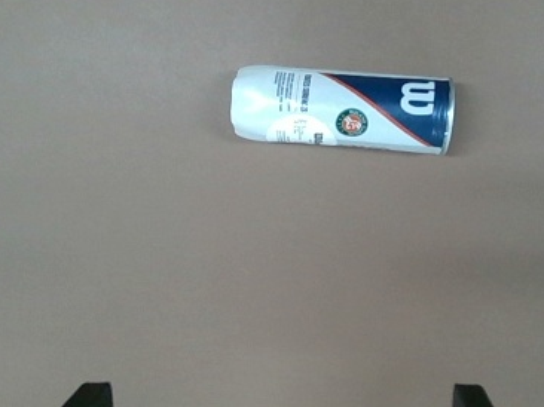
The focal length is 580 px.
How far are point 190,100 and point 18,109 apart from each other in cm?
19.6

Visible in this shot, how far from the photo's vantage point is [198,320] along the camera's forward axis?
668 mm

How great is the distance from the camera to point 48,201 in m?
0.672

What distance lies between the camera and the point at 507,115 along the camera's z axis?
0.581 m

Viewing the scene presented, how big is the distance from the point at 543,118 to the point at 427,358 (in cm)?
29.1

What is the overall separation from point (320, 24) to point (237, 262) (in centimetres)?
27.3

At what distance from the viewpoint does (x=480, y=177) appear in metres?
0.595

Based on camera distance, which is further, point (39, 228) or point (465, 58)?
point (39, 228)

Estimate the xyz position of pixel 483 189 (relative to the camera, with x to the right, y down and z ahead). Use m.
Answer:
(0.225, -0.015, 0.597)

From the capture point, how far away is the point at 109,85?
640 mm

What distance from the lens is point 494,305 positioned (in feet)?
2.016

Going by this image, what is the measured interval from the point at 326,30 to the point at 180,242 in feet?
0.922

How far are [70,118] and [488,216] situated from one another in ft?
1.535

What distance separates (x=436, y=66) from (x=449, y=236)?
18.2 centimetres

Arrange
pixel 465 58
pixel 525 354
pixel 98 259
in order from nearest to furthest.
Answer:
pixel 465 58, pixel 525 354, pixel 98 259

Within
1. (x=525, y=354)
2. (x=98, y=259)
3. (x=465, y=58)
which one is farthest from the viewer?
(x=98, y=259)

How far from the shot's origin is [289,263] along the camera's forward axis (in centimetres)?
64.2

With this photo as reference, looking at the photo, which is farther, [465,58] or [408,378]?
[408,378]

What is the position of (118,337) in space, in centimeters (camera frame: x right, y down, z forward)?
(-17.8, 15.7, 68.7)

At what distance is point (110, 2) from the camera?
2.050 ft

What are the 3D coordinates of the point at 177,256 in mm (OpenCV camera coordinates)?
(-105, 59, 660)

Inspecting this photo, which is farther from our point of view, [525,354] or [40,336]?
[40,336]

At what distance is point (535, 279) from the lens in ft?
1.979
